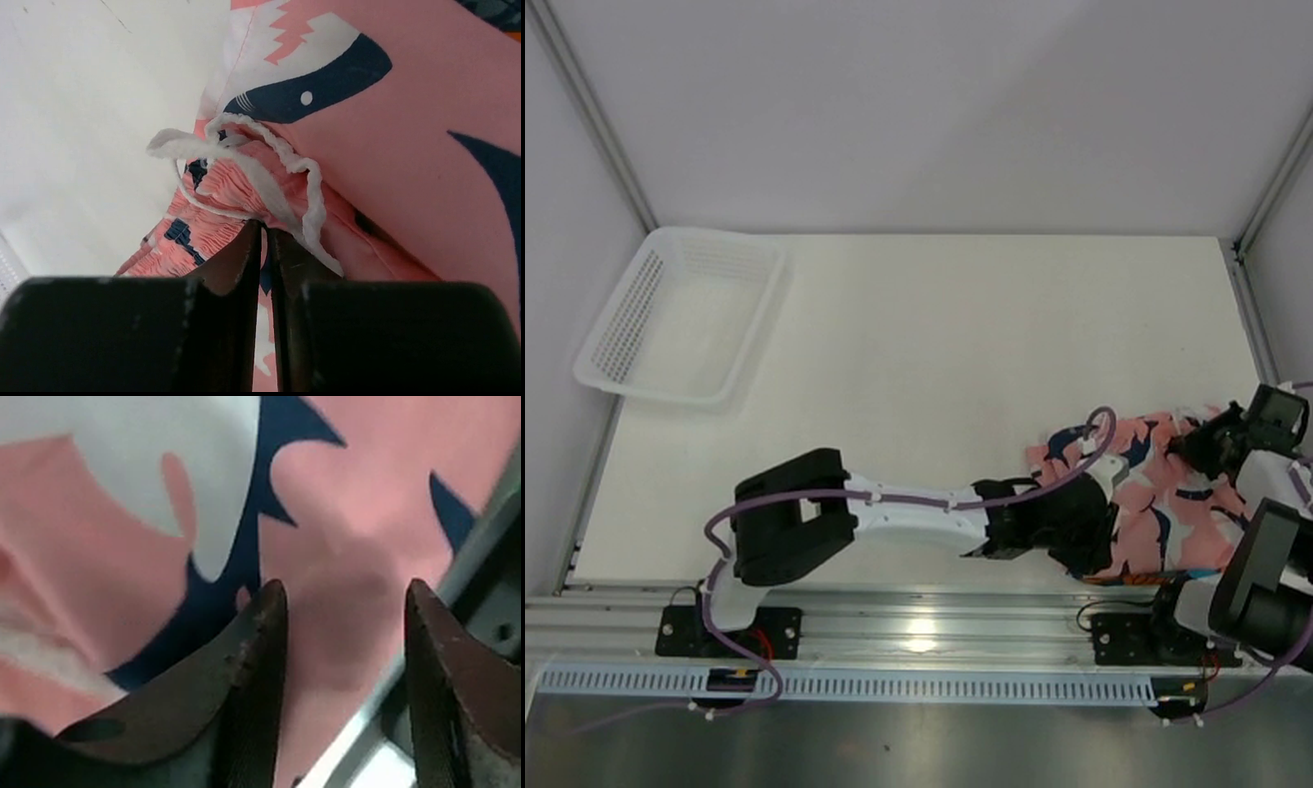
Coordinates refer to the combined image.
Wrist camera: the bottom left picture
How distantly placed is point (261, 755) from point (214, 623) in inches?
1.89

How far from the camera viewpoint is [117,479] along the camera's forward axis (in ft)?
0.460

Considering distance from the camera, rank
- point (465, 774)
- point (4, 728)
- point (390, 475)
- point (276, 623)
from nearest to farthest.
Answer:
1. point (4, 728)
2. point (465, 774)
3. point (276, 623)
4. point (390, 475)

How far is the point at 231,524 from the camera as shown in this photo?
152 millimetres

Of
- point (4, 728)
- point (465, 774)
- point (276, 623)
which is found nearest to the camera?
point (4, 728)

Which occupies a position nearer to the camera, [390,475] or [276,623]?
[276,623]

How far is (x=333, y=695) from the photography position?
17.3cm

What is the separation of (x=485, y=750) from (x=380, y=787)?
0.567 ft

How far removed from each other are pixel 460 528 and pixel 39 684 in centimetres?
10.6

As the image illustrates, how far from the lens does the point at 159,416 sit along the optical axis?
140mm

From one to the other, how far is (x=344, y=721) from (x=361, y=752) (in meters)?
0.054

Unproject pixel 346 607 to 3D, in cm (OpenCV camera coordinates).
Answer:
(2.0, 0.3, 16.6)

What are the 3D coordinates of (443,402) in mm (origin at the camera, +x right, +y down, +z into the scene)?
(45, -46, 167)

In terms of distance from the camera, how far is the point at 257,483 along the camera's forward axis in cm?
15.1

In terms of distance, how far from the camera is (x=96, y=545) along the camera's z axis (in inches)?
5.53

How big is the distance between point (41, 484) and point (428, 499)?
89 millimetres

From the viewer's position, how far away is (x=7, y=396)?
128 millimetres

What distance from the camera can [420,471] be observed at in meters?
0.169

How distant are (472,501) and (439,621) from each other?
7.4cm

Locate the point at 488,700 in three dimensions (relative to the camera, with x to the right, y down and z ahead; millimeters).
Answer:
(28, 13, 85)

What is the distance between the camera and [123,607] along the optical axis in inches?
5.70

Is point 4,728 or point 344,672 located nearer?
point 4,728
